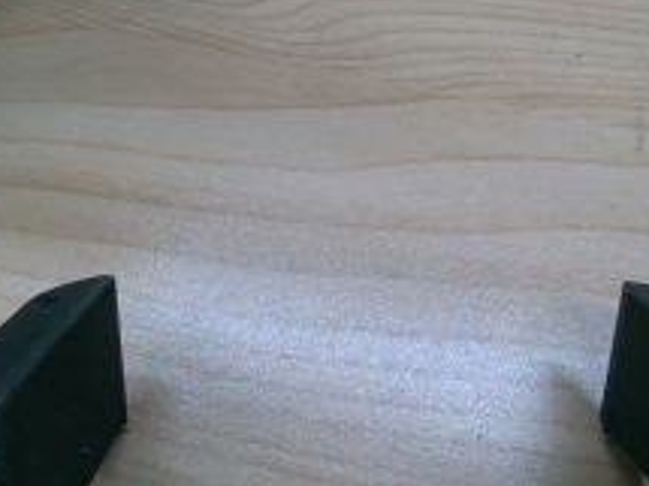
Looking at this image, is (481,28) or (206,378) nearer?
(206,378)

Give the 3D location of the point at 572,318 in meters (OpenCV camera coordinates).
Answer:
(0.053, 0.016, 0.141)

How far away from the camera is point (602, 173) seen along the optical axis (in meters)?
0.160

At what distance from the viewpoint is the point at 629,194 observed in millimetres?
157

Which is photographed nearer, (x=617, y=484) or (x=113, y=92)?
(x=617, y=484)

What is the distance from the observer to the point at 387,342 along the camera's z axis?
138mm

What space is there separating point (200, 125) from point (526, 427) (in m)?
0.105

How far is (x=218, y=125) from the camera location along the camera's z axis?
0.169 m

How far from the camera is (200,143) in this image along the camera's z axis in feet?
0.543

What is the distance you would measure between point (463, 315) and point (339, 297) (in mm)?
27

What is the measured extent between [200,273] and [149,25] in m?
0.083

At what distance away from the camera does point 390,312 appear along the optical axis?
0.463 ft

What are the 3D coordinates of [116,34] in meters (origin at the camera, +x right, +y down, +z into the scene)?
(-0.059, -0.059, 0.186)

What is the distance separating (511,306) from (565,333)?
0.040 ft

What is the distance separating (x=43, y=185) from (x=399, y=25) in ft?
0.344

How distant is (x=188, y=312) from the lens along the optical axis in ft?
0.467

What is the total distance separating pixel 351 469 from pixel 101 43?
5.29 inches

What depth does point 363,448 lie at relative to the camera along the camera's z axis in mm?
127

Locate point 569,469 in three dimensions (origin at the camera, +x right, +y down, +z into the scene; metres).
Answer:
(0.047, 0.043, 0.124)

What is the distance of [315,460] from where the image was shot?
12.6cm
